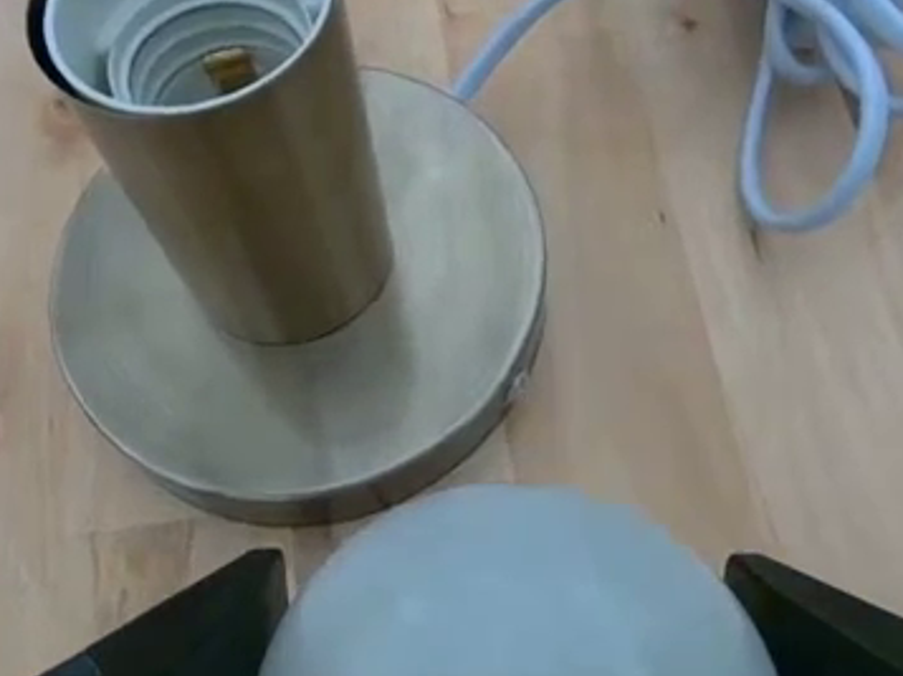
Input: If you want to line up with the short metal tube, is it a left or a right move?
Output: With the gripper as reference, the short metal tube sits to the left.
Input: How far must the end effector move forward until its tips are level with the short metal tube?
Output: In the pointing direction, the distance still to close between the jaws and the short metal tube is 2.0 centimeters.
